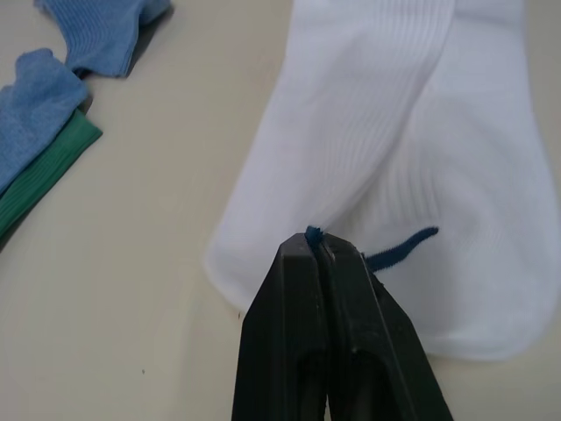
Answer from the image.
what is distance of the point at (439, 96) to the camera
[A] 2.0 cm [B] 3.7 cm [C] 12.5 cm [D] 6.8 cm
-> [C]
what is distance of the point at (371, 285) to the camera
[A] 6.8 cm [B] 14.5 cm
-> [A]
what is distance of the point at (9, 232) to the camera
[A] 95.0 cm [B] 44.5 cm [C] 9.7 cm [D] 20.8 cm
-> [D]
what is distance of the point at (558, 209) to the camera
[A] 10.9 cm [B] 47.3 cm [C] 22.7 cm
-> [A]
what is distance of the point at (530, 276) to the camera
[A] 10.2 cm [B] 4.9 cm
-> [A]
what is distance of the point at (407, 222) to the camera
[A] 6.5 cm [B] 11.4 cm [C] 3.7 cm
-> [B]
